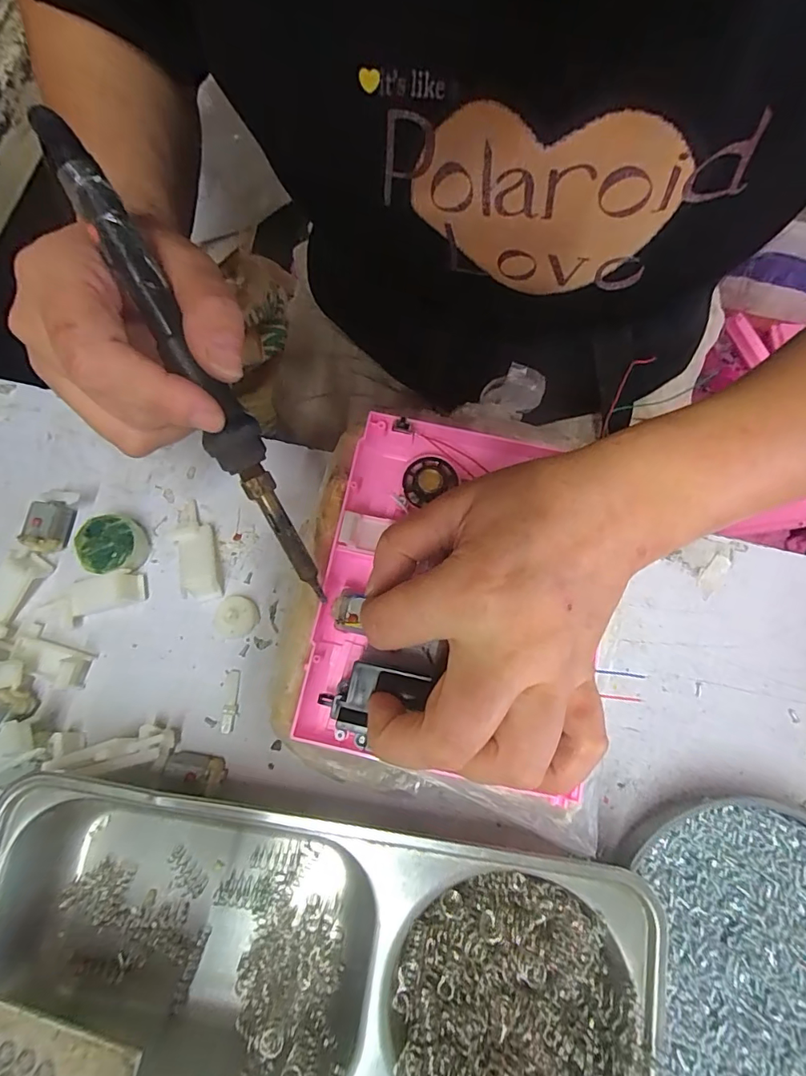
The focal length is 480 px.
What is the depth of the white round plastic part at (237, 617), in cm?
26.4
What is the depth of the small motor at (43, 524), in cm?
26.9
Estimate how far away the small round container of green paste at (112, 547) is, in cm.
26.6
